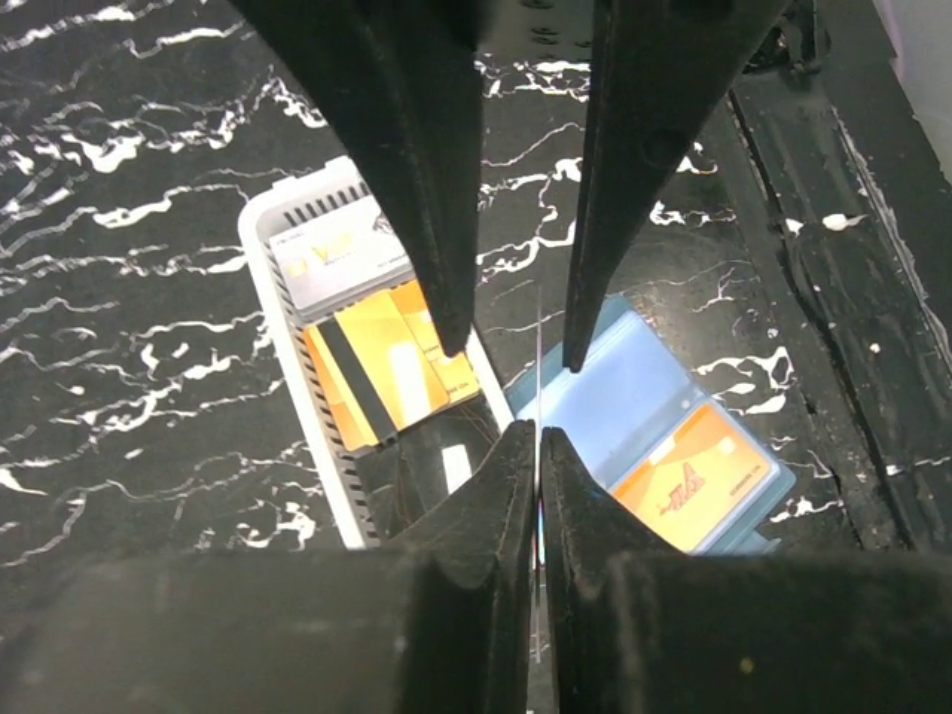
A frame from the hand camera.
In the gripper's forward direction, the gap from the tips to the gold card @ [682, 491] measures 4 inches.
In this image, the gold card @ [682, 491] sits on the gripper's right.
